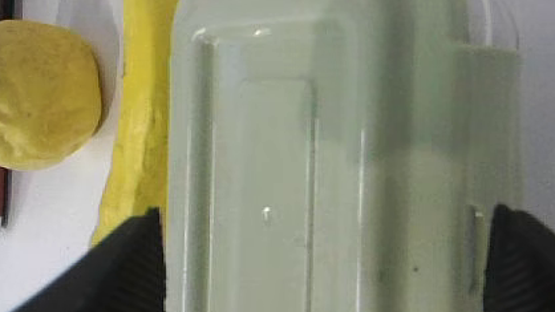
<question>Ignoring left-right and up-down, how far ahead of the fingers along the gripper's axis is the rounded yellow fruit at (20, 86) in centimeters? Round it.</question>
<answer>I'd say 18 centimetres.</answer>
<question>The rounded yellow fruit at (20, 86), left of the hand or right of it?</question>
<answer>Looks like left.</answer>
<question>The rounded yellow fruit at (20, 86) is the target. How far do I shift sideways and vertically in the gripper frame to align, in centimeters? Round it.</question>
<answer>Go 13 centimetres to the left and 4 centimetres down.</answer>
